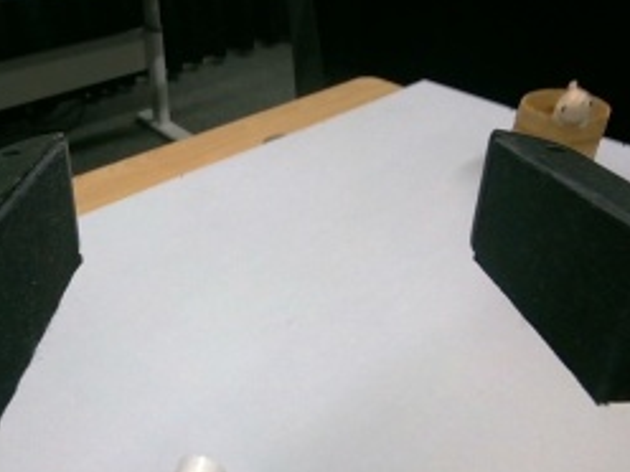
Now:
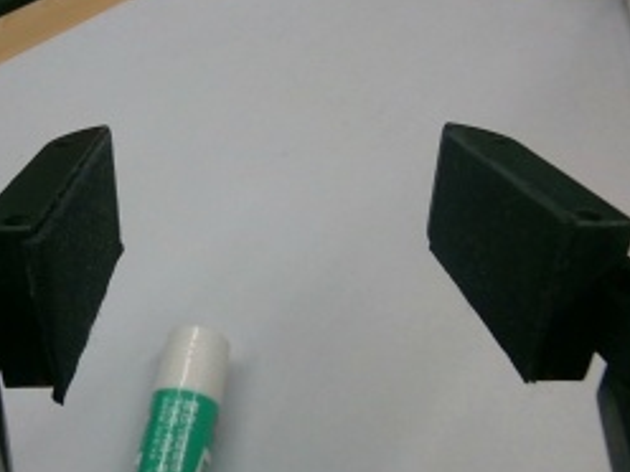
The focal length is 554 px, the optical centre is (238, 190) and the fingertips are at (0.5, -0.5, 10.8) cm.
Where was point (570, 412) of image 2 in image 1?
out of view
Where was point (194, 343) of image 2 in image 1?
out of view
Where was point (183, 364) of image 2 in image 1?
out of view
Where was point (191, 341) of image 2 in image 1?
[197, 471]
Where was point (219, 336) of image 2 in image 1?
[221, 468]
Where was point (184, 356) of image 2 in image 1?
out of view
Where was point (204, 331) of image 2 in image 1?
[209, 462]
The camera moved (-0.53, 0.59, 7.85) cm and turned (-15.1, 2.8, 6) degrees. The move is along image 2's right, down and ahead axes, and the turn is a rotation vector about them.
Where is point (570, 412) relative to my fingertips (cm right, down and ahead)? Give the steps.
In image 1: out of view, so can't triangulate
Depth ~ 20.4 cm
Right of the camera ~ 12.4 cm
Down from the camera ~ 8.3 cm
From the fingertips = (right, down, depth) - fingertips = (12.4, 8.3, 20.4) - (0.5, -0.5, 10.8) = (11.9, 8.8, 9.6) cm
Would closing now pinch that exact spot? no
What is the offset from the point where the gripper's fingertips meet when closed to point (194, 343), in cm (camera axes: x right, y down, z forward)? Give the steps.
In image 1: out of view, so can't triangulate
Depth ~ 20.7 cm
Right of the camera = (x - centre x) * depth / focal length = (194 - 238) * 20.7 / 554 = -1.6 cm
Down from the camera = (y - centre y) * depth / focal length = (343 - 190) * 20.7 / 554 = 5.7 cm
From the fingertips = (right, down, depth) - fingertips = (-1.6, 5.7, 20.7) - (0.5, -0.5, 10.8) = (-2.1, 6.2, 9.9) cm
Would closing now pinch that exact spot? no
